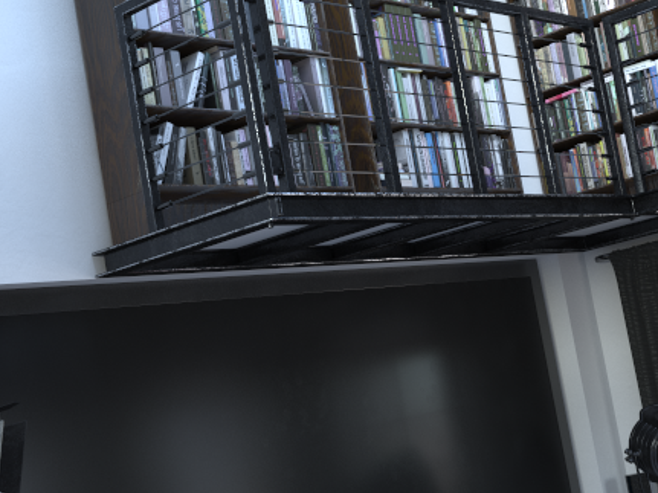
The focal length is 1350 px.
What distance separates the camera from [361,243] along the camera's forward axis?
18.8 feet

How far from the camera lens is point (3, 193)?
4.84 meters

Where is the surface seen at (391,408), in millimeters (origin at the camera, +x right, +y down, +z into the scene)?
(286, 733, 6145)

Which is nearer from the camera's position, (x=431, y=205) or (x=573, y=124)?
(x=431, y=205)

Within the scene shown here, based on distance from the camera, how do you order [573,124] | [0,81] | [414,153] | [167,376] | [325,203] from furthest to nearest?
[573,124] > [414,153] > [167,376] > [0,81] > [325,203]

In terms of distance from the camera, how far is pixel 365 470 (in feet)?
19.5

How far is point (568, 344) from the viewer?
7.08m

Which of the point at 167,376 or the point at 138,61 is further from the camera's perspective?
the point at 167,376

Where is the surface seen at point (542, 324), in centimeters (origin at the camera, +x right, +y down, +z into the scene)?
(113, 41, 709)

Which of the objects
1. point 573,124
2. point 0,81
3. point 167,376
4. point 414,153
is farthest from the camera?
point 573,124

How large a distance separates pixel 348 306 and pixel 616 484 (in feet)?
6.52

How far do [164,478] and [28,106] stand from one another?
57.5 inches

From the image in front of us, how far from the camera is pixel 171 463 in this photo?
5236 mm

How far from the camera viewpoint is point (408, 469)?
6.14 meters

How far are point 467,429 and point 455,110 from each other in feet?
5.02

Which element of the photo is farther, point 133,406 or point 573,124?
point 573,124

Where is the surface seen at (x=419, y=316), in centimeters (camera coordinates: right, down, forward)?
(43, 33, 641)

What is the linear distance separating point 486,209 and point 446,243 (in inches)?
34.3

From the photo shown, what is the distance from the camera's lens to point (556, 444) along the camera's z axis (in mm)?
6954

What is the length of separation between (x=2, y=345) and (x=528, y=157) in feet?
10.7

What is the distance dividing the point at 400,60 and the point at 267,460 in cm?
187

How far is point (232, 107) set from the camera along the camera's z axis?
5.33 metres

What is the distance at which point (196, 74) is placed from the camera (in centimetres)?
524
